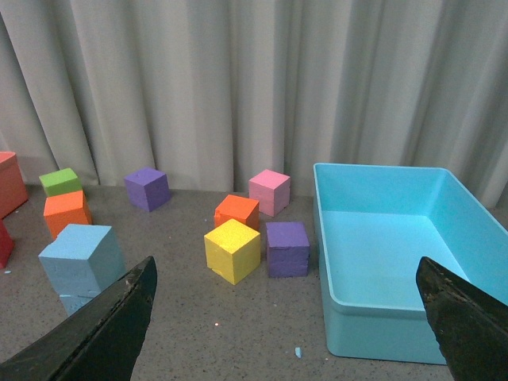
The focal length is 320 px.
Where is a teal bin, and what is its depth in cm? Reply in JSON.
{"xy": [382, 217], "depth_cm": 61.4}
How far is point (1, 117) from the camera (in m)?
0.650
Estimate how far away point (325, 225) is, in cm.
59.4
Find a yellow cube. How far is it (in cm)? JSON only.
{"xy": [233, 244], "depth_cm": 44.8}
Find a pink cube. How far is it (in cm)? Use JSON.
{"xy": [268, 186], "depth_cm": 60.0}
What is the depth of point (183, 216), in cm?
62.2
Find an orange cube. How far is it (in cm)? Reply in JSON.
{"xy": [242, 209], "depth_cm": 52.2}
